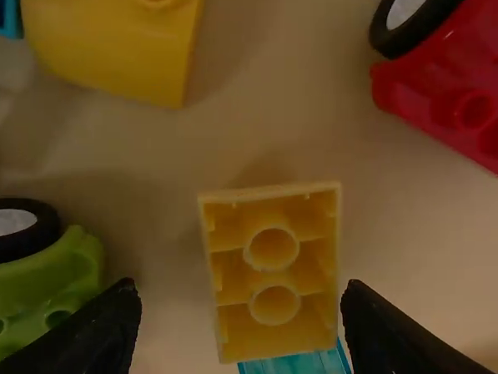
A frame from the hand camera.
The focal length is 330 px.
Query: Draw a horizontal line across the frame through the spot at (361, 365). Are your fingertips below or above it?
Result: In the frame, the fingertips are above the spot at (361, 365).
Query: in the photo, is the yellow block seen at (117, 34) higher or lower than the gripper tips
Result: In the photo, the yellow block seen at (117, 34) appears higher than the gripper tips.
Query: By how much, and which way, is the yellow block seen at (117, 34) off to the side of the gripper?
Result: Seen from the wrist camera, the yellow block seen at (117, 34) is offset from the fingertips by 2.4 cm to the left.
